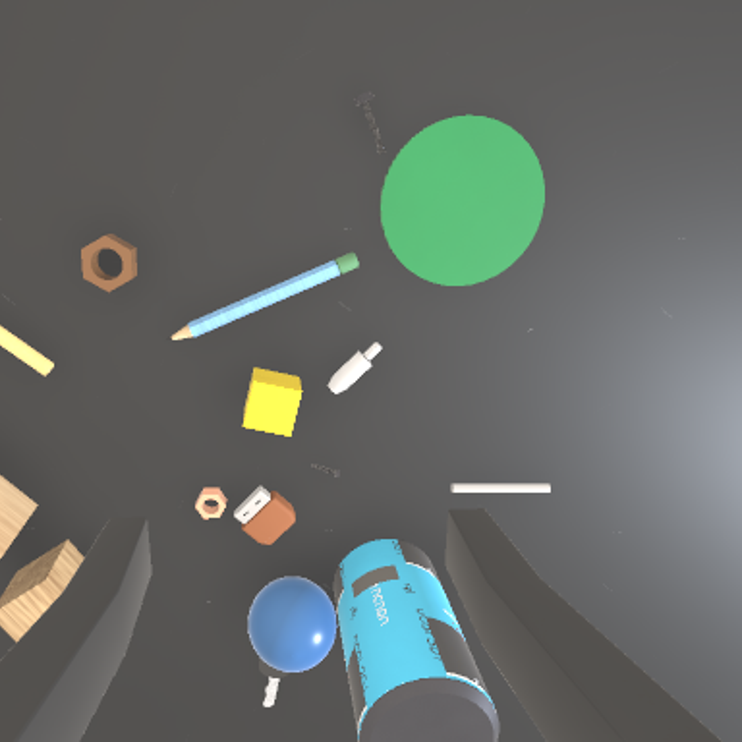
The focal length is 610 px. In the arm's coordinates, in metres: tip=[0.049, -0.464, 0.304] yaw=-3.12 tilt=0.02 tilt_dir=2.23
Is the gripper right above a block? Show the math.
Block: pixel (271, 402)
Going straight down, the gripper lands at: (279, 338)
Gap right in the image: about -0.006 m
Gap up in the image: about -0.029 m
Image right, in the arm's axes = (cos(yaw), sin(yaw)) = (cos(-3.12), sin(-3.12)) = (-1.000, -0.022)
Image up, in the arm's axes = (-sin(yaw), cos(yaw)) = (0.022, -1.000)
Move = gap right * image right + gap up * image up = -0.006 * (-1.000, -0.022) + (-0.029) * (0.022, -1.000) = (0.005, 0.029) m
Target = tip + move = (0.049, -0.464) + (0.005, 0.029) = (0.054, -0.435) m
Distance to move = sqrt(0.005^2 + 0.029^2) = 0.029 m
Lined up (within 0.02 m)? 0.029 >= 0.02, so no
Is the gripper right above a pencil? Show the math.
Pencil: pixel (267, 296)
Going straight down, the gripper lands at: (279, 338)
Gap right in the image: about -0.006 m
Gap up in the image: about 0.026 m
Image right, in the arm's axes = (cos(yaw), sin(yaw)) = (cos(-3.12), sin(-3.12)) = (-1.000, -0.022)
Image up, in the arm's axes = (-sin(yaw), cos(yaw)) = (0.022, -1.000)
Move = gap right * image right + gap up * image up = -0.006 * (-1.000, -0.022) + 0.026 * (0.022, -1.000) = (0.007, -0.026) m
Target = tip + move = (0.049, -0.464) + (0.007, -0.026) = (0.056, -0.490) m
Distance to move = sqrt(0.007^2 + (-0.026)^2) = 0.027 m
Lined up (within 0.02 m)? 0.027 >= 0.02, so no
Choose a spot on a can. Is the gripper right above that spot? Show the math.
Can: pixel (406, 650)
Going straight down, the gripper lands at: (279, 338)
Gap right in the image: about 0.057 m
Gap up in the image: about -0.131 m
Image right, in the arm's axes = (cos(yaw), sin(yaw)) = (cos(-3.12), sin(-3.12)) = (-1.000, -0.022)
Image up, in the arm's axes = (-sin(yaw), cos(yaw)) = (0.022, -1.000)
Move = gap right * image right + gap up * image up = 0.057 * (-1.000, -0.022) + (-0.131) * (0.022, -1.000) = (-0.060, 0.130) m
Target = tip + move = (0.049, -0.464) + (-0.060, 0.130) = (-0.011, -0.334) m
Distance to move = sqrt((-0.060)^2 + 0.130^2) = 0.143 m
Lined up (within 0.02 m)? 0.143 >= 0.02, so no
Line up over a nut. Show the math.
Nut: pixel (95, 271)
Going straight down, the gripper lands at: (279, 338)
Gap right in the image: about -0.097 m
Gap up in the image: about 0.041 m
Image right, in the arm's axes = (cos(yaw), sin(yaw)) = (cos(-3.12), sin(-3.12)) = (-1.000, -0.022)
Image up, in the arm's axes = (-sin(yaw), cos(yaw)) = (0.022, -1.000)
Move = gap right * image right + gap up * image up = -0.097 * (-1.000, -0.022) + 0.041 * (0.022, -1.000) = (0.098, -0.039) m
Target = tip + move = (0.049, -0.464) + (0.098, -0.039) = (0.147, -0.503) m
Distance to move = sqrt(0.098^2 + (-0.039)^2) = 0.105 m
Lined up to begin with (within 0.02 m)? 0.105 >= 0.02, so no
